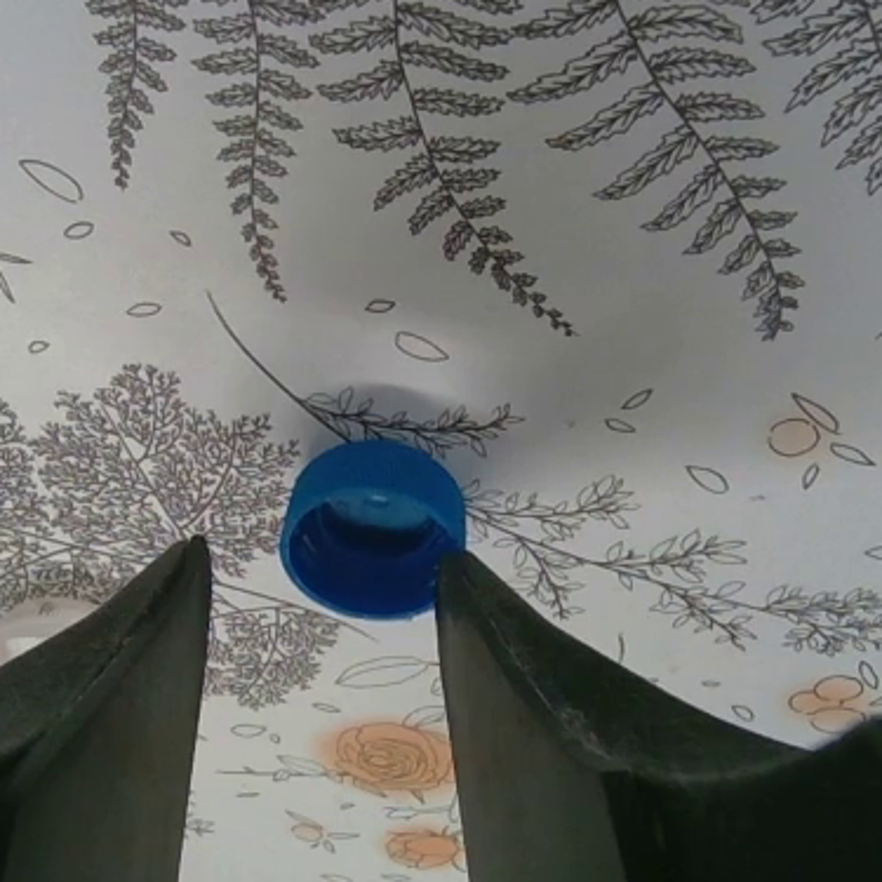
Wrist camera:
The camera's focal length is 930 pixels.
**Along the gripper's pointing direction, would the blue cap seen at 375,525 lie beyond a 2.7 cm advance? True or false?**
False.

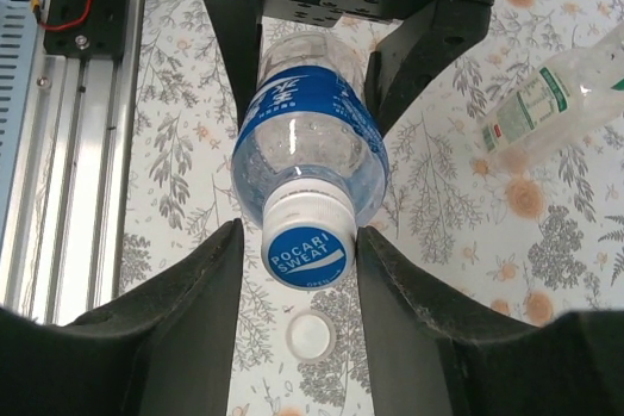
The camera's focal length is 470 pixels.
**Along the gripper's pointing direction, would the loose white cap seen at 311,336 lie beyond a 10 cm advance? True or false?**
False.

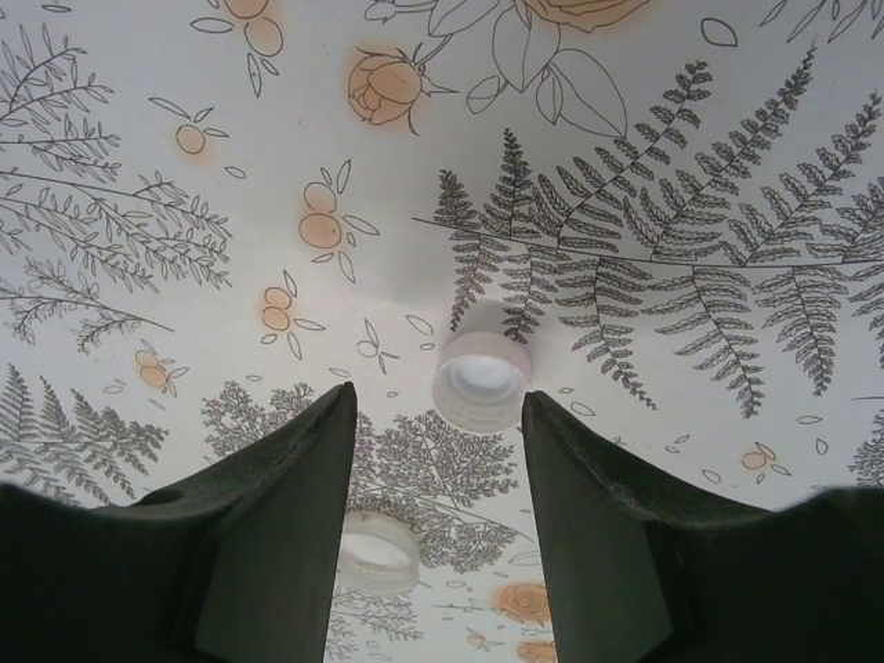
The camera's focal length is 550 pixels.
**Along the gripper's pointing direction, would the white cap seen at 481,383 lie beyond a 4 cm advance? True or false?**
False.

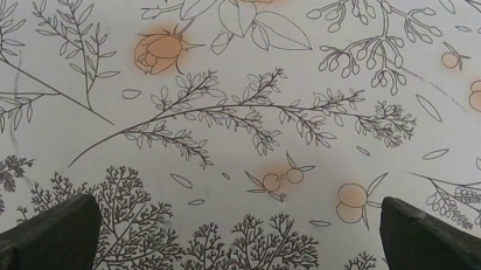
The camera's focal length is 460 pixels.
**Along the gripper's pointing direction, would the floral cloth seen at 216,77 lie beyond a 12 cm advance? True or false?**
False.

